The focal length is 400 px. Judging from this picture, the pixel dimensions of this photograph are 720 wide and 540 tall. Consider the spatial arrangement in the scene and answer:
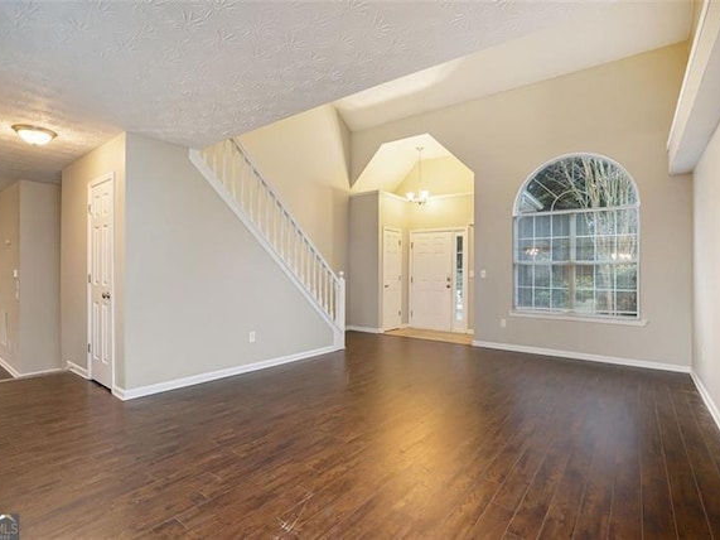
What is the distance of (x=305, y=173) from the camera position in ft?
24.1

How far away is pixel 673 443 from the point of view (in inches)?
116

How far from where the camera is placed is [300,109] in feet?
10.7

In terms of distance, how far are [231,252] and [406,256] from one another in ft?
15.8

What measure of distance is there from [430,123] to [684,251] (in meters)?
4.13

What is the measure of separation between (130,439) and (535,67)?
6.56 meters

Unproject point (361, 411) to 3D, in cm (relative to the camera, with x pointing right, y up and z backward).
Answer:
(1, -124, -348)

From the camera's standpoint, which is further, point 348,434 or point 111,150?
point 111,150

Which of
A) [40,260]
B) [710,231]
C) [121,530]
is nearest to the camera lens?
[121,530]

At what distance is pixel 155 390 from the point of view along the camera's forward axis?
3.87 metres

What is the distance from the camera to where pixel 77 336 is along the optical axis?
4602 millimetres

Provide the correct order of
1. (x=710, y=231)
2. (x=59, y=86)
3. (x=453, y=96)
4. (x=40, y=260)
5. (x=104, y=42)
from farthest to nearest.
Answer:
(x=453, y=96)
(x=40, y=260)
(x=710, y=231)
(x=59, y=86)
(x=104, y=42)

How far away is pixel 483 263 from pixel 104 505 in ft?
18.6

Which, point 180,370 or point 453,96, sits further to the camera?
point 453,96

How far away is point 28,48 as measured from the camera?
225 cm

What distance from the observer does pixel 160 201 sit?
3937 millimetres

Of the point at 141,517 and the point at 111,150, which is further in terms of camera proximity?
the point at 111,150

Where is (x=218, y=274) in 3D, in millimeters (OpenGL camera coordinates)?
(-1600, -51, -4450)

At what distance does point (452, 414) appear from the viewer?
11.3 ft

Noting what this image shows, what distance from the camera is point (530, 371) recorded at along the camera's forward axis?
4.92 meters

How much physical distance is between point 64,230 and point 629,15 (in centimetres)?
737

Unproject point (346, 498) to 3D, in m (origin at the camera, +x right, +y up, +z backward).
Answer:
(-0.08, -1.23, -2.14)
